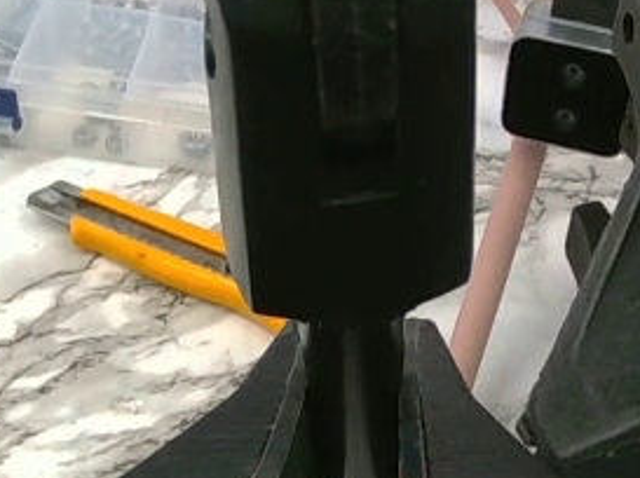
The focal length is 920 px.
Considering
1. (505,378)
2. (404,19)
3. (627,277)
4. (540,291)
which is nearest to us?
(404,19)

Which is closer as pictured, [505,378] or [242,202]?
[242,202]

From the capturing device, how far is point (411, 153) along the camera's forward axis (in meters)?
0.081

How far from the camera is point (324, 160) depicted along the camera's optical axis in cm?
8.1

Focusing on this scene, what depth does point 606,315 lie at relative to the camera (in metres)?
0.166

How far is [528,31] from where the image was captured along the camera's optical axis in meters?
0.274

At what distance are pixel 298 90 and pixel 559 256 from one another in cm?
38.3

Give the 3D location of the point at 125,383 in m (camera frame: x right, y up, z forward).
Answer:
(-0.076, -0.057, 0.371)

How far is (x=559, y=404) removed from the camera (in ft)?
0.513

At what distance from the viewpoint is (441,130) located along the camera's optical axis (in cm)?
8.0

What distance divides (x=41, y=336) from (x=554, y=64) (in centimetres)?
23.1

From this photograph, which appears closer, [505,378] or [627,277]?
[627,277]

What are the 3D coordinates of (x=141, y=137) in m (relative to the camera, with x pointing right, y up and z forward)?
(-0.082, 0.047, 0.434)

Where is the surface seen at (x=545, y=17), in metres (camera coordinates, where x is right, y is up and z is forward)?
(0.069, 0.068, 0.277)

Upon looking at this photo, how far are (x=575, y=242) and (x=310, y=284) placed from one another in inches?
8.03

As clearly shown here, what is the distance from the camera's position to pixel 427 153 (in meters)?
0.081

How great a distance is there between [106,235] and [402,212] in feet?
1.078

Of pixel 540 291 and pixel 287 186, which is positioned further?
pixel 540 291

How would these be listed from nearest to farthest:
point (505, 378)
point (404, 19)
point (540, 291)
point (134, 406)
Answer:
point (404, 19), point (134, 406), point (505, 378), point (540, 291)

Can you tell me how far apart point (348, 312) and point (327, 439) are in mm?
27

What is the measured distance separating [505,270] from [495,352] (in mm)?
87

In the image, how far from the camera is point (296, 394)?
0.110 m

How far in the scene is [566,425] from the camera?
154 mm
